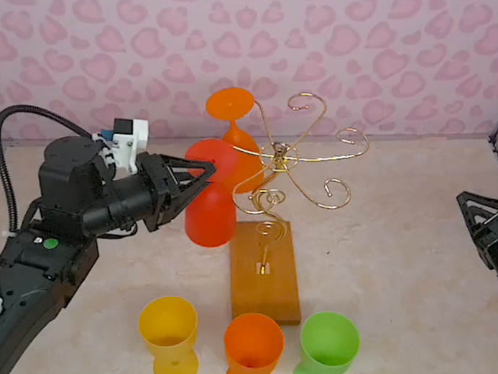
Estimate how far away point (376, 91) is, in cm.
117.3
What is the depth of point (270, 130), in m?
1.250
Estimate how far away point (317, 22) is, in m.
1.040
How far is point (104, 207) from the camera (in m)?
0.628
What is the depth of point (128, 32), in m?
1.056
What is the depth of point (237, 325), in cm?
77.3
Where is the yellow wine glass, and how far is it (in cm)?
(169, 324), 83.3 cm
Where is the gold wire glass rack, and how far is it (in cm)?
(282, 156), 76.5 cm
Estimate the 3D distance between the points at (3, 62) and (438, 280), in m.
0.955
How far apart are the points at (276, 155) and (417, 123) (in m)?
0.613
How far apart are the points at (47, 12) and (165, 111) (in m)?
0.320
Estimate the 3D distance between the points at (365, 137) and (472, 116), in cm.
24.3
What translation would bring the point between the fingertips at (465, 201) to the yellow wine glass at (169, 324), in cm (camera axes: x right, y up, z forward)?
-41.2, -19.4, 10.1
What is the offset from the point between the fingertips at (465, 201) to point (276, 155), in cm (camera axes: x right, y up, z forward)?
-25.4, 6.3, 3.3
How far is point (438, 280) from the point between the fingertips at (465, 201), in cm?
32.1
